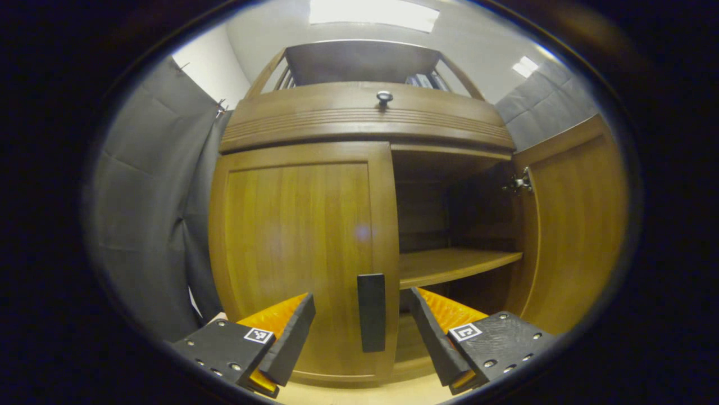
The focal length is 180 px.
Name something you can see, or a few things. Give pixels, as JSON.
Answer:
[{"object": "round knob", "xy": [385, 97]}]

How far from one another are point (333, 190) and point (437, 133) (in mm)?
148

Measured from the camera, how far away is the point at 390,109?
193 mm

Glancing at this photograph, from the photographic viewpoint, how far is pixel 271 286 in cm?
16.2

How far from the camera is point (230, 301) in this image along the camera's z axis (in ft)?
0.504

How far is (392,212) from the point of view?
17.8 centimetres

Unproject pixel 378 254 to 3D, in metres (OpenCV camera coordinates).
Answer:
(0.020, 0.055, 0.171)

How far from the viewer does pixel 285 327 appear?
3.10 inches

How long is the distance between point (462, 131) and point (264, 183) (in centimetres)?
25.6

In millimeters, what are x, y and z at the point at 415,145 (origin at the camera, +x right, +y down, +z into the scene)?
(67, -82, 197)

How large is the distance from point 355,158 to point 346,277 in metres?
0.139

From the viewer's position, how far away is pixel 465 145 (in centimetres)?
20.1

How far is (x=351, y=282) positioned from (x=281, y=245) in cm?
8.4

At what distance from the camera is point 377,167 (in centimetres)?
18.4

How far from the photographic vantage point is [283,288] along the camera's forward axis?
6.38 inches
